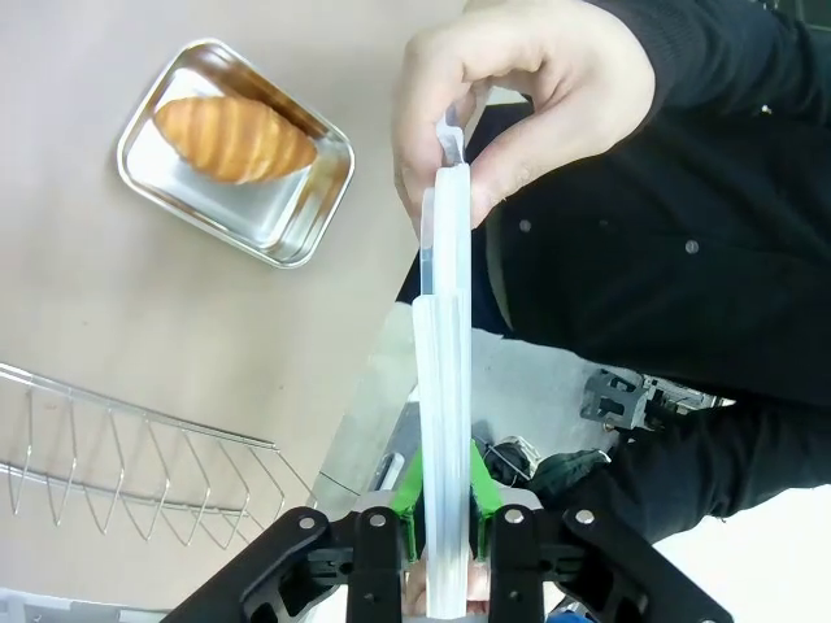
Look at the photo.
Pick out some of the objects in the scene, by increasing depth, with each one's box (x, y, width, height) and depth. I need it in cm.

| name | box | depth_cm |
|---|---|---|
| metal wire basket | [0, 363, 316, 186] | 31.6 |
| croissant | [155, 96, 162, 88] | 33.0 |
| metal tray | [117, 39, 237, 230] | 41.8 |

